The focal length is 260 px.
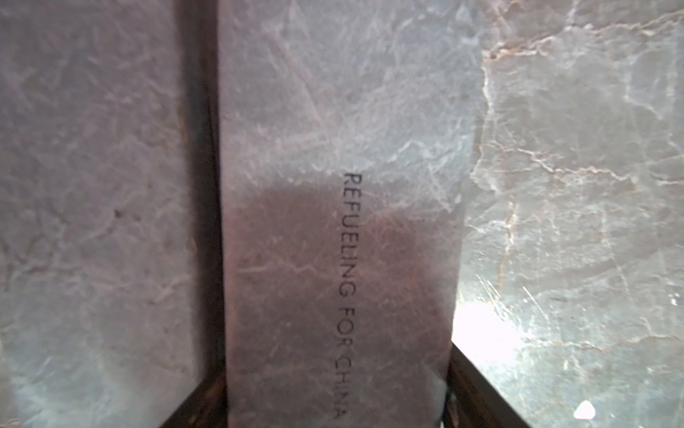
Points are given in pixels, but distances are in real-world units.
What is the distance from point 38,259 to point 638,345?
0.865 feet

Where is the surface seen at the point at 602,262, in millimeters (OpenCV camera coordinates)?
(110, 19, 109)

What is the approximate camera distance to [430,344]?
0.074m

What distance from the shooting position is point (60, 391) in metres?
0.121

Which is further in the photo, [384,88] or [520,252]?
[520,252]

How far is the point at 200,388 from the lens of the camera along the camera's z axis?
0.072 metres

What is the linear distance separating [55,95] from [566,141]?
0.201m

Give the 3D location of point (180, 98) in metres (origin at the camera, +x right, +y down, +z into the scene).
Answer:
(-0.062, -0.042, 0.098)

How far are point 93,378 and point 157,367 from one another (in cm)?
3.2

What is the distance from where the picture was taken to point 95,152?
102 millimetres

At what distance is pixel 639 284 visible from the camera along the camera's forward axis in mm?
110

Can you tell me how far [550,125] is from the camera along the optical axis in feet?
0.330

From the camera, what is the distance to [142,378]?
11.9 centimetres

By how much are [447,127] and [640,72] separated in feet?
0.316

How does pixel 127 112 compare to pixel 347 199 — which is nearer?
pixel 347 199

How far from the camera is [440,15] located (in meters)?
0.063

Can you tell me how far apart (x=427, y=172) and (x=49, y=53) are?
0.479 feet

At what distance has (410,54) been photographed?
0.064 metres

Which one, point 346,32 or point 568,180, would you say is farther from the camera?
point 568,180

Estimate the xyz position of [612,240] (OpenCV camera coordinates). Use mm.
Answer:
(112, 10, 107)

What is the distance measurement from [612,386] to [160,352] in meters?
0.204
